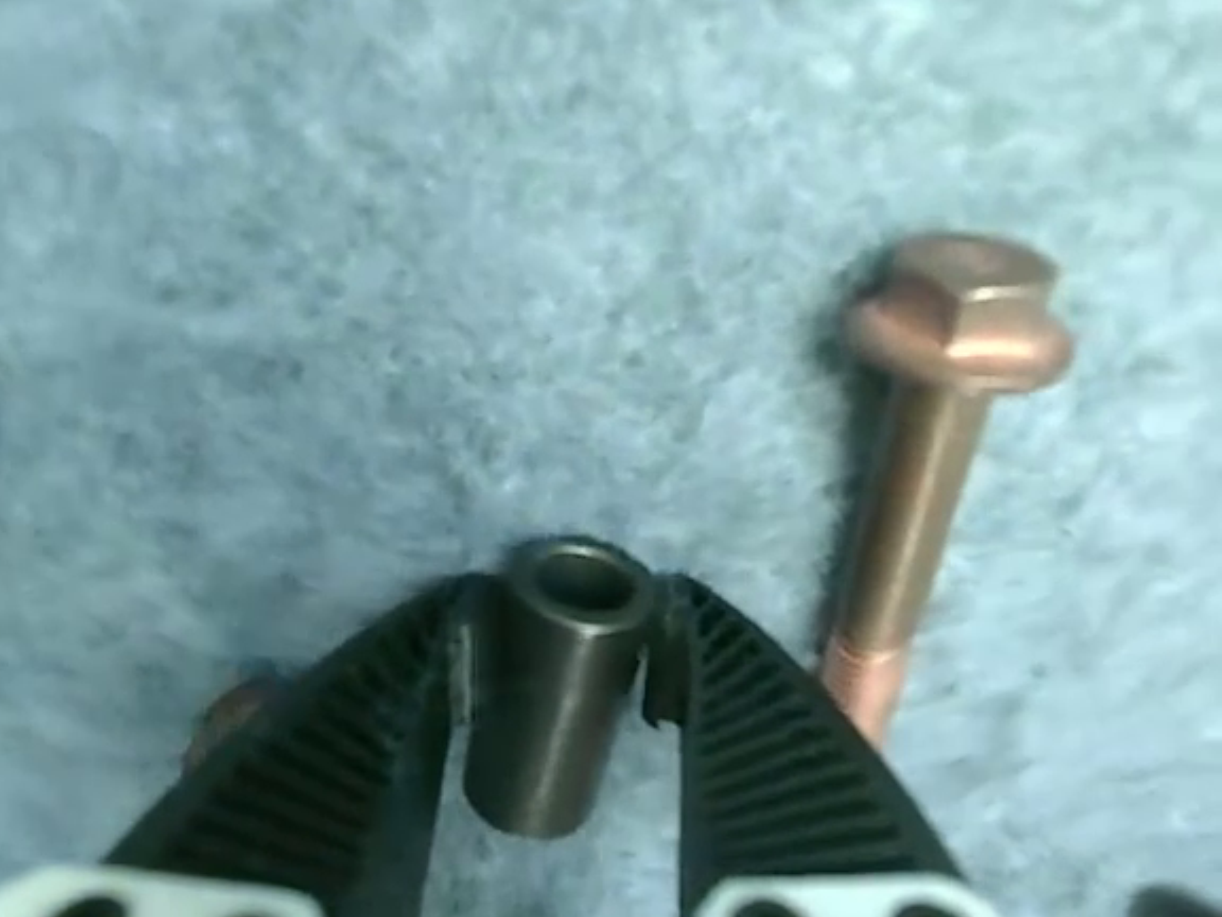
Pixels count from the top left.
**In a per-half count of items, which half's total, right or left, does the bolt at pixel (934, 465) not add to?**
Left.

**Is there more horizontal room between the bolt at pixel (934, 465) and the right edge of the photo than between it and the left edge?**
No.

